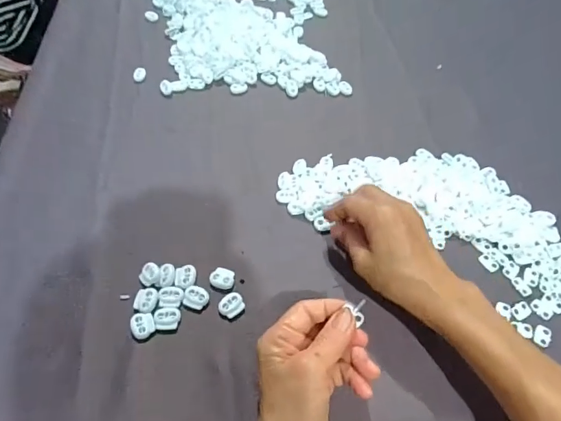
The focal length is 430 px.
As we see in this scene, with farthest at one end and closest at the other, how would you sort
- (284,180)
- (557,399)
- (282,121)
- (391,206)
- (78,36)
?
(78,36) > (282,121) > (284,180) > (391,206) > (557,399)

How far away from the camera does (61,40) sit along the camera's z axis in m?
0.608

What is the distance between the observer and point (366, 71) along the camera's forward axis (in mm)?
577

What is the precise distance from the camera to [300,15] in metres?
0.657

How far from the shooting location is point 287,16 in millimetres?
650

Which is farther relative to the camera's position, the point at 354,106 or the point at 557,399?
the point at 354,106

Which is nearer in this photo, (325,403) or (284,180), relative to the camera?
(325,403)

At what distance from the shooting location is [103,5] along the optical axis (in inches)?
26.33

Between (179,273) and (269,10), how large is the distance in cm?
45.3

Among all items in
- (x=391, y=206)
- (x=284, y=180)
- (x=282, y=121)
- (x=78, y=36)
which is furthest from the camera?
(x=78, y=36)

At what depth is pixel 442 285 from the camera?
0.308 meters

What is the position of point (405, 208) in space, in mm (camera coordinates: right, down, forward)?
(100, -1, 340)

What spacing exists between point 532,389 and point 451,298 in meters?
0.071

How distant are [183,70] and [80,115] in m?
0.141

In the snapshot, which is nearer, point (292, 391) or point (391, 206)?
point (292, 391)

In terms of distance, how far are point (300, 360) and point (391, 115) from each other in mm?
349

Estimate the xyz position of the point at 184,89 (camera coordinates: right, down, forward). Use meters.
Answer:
(-0.124, -0.156, 0.550)

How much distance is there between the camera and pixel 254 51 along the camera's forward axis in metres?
0.577

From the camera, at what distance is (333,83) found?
557 millimetres

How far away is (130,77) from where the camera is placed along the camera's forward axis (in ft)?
1.849

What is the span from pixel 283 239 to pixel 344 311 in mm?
120

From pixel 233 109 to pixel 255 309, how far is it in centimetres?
26.3

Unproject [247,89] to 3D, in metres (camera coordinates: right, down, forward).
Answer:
(-0.042, -0.157, 0.552)
